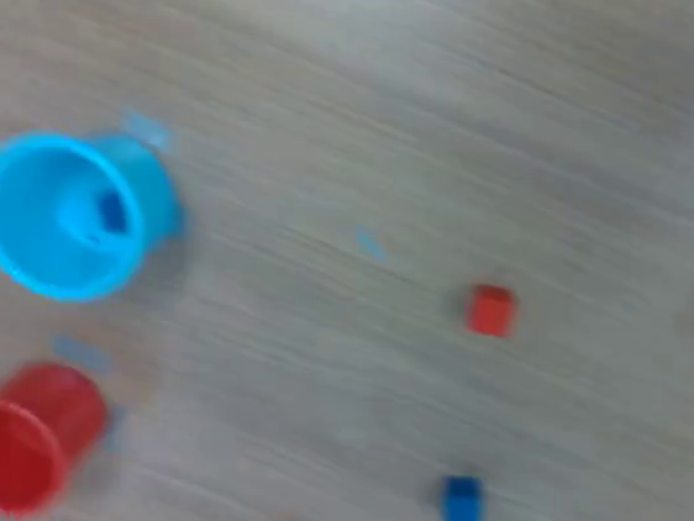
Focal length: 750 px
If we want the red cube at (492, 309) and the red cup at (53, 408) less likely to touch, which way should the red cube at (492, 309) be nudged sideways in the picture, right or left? Right
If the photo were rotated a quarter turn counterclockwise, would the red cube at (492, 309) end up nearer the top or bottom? Top
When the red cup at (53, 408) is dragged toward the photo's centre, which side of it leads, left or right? Right
